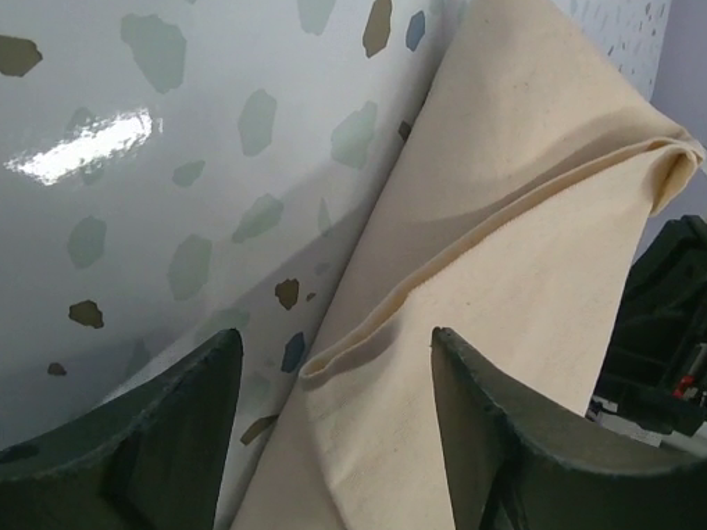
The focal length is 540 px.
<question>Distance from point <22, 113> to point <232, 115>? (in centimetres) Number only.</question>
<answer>5.3</answer>
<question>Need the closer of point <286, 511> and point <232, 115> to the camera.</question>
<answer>point <232, 115></answer>
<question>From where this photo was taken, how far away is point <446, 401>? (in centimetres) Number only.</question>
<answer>12.6</answer>
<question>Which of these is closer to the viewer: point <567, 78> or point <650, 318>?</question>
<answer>point <567, 78></answer>
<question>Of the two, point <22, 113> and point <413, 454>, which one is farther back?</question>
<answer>point <413, 454></answer>
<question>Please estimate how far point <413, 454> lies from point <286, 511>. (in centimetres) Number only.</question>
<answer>4.6</answer>
